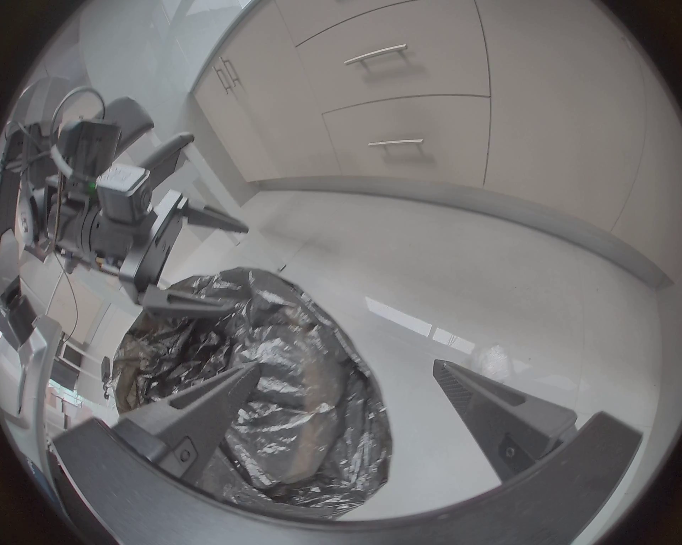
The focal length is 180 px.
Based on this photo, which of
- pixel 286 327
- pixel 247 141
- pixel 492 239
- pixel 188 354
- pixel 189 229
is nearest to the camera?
pixel 286 327

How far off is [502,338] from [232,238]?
961 mm

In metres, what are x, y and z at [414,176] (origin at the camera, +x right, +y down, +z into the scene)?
(0.208, -0.273, 0.462)

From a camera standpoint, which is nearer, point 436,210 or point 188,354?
point 188,354

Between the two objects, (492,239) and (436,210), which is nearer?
(492,239)

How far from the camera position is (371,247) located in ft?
1.657

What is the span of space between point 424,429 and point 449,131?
0.590 metres

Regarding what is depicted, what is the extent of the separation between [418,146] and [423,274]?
1.057 ft

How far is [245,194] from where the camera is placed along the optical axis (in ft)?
3.476

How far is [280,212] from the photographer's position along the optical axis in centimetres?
82.8

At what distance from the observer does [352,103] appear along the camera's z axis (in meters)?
0.378

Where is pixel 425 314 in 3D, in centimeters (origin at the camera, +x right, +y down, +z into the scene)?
(17.0, 8.5, 35.0)

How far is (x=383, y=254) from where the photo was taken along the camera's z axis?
1.564 ft

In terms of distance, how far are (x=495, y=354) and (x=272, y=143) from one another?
0.952m

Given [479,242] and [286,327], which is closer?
[286,327]

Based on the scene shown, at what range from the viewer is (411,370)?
11.68 inches

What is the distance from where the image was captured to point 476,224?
0.442 meters

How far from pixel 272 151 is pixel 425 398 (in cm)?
97.3

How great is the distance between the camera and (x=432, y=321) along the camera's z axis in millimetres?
337

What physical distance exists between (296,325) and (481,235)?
51.8 cm

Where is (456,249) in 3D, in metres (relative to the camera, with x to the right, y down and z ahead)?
(0.289, -0.058, 0.414)

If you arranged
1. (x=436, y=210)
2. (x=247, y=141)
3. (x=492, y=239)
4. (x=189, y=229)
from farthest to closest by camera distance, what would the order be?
(x=189, y=229), (x=247, y=141), (x=436, y=210), (x=492, y=239)

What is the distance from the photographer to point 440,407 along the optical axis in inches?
9.50
